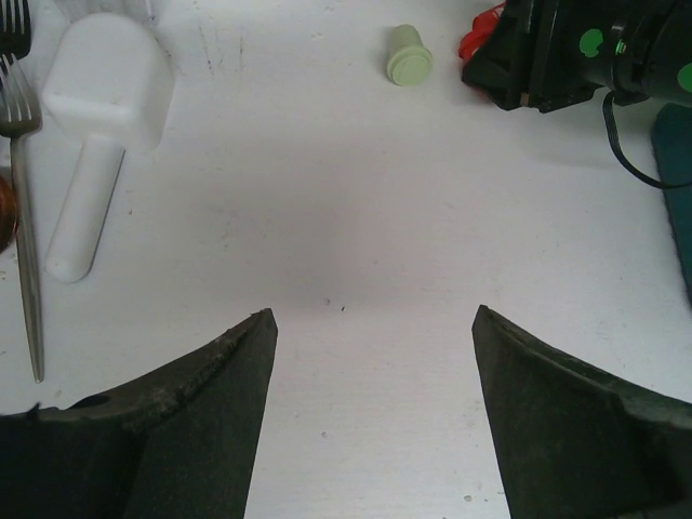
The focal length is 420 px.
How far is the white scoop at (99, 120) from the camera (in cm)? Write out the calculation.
Real size ≈ 17.7 cm
Edges: (49, 271), (133, 21)
Size in pixels = sqrt((133 - 49)^2 + (271 - 21)^2) = 264 px
Depth = focal length * real size / size in pixels = 420 * 17.7 / 264 = 28.2 cm
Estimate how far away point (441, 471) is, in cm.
27.4
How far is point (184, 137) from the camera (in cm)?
31.4
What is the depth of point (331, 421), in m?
0.273
